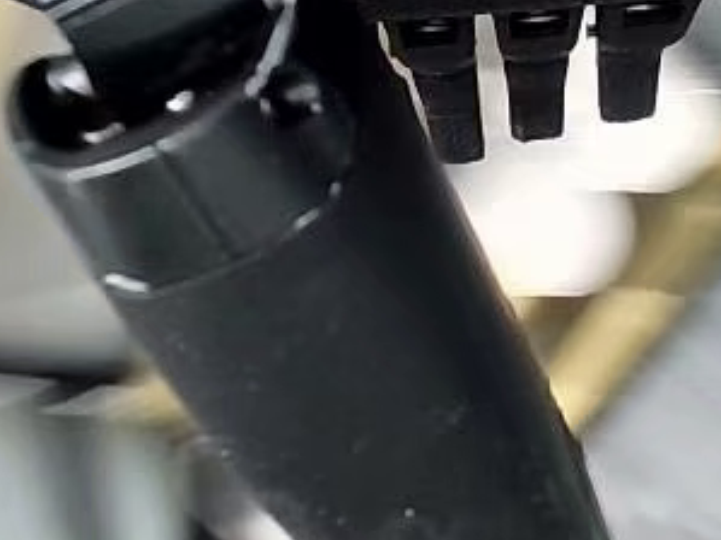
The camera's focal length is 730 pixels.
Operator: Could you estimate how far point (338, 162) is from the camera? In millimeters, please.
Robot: 64
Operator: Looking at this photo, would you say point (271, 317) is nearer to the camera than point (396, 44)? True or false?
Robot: true
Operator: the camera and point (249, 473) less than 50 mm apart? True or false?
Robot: false
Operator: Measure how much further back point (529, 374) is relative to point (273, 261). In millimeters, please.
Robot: 22
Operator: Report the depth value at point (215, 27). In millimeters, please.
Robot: 59
